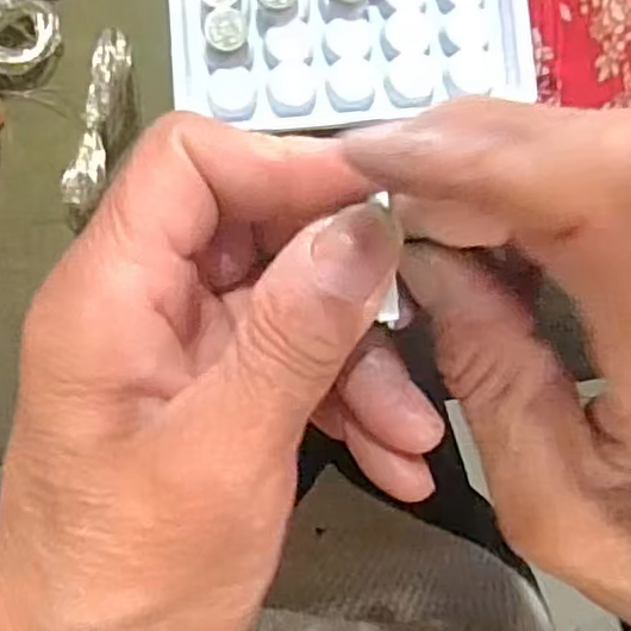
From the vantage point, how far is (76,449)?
13.5cm

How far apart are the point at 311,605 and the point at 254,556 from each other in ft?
0.77

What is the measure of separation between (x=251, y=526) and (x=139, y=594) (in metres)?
0.02

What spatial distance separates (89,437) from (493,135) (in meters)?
0.09

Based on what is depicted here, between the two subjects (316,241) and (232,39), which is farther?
(232,39)

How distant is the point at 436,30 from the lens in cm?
19.9

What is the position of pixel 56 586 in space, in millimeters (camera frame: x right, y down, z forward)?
(-44, 45, 132)

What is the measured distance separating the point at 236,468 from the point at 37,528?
37 millimetres

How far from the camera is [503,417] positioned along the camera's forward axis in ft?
0.50

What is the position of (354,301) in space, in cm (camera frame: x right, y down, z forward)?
(0.7, -0.3, 14.9)

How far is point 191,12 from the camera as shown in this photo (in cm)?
18.5

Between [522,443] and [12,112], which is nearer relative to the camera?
[522,443]

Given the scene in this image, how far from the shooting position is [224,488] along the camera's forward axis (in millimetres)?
133

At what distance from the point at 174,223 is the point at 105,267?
16 mm

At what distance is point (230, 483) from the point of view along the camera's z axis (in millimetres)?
133

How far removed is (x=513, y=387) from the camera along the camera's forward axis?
0.15 m

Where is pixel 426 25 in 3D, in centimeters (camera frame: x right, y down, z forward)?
(3.0, -7.8, 19.8)

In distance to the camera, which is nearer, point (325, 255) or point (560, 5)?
point (325, 255)

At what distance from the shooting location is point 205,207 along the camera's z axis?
14.8cm

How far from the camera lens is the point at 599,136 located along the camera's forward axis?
10.8 cm

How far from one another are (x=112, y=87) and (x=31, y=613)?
0.387ft
